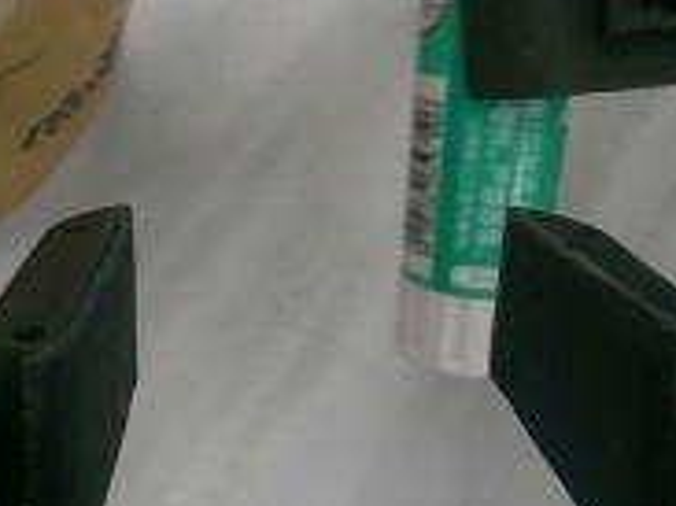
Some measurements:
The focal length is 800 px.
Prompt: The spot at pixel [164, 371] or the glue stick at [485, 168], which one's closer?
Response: the glue stick at [485, 168]

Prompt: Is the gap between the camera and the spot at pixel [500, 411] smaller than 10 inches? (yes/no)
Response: yes

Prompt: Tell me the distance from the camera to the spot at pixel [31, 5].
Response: about 4.7 inches

